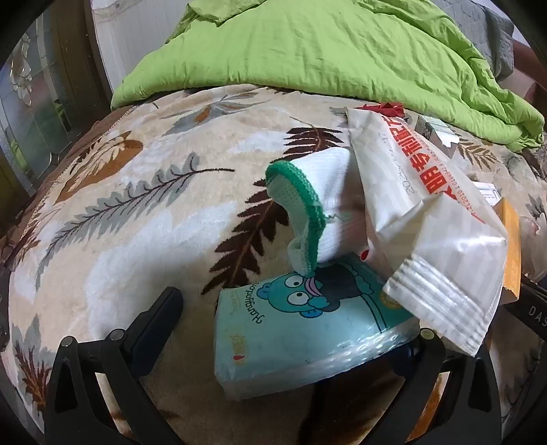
<question>Measure the spot at (119,189) to the spot at (162,74), straight line. Report lengths in millimeters.</question>
<answer>Around 340 millimeters, point to point.</answer>
<question>Which one's further back, the spot at (118,100) or the spot at (200,334)?</question>
<answer>Farther: the spot at (118,100)</answer>
<question>So how far away from us is the spot at (162,74) in this picture (millimeters)?</question>
<answer>It's 323 millimeters away.</answer>
<question>Length of the straight line joining the spot at (118,100) and the spot at (424,333) (millimeters)?</question>
<answer>Close to 678 millimeters.</answer>
<question>Please report the distance between the lens and the spot at (119,189). Report lengths in millimeters.</question>
<answer>About 179 millimeters.</answer>
<question>In terms of depth, which comes first from the camera: the spot at (267,274) or the spot at (424,333)?</question>
<answer>That would be the spot at (424,333).</answer>
<question>Please estimate how far the spot at (267,274) lies from the spot at (248,225). Report lengths in millimeters.</question>
<answer>My estimate is 37 millimeters.</answer>
<question>Give me the depth of the spot at (248,225). Report lengths in millimeters.</question>
<answer>Close to 136 millimeters.</answer>
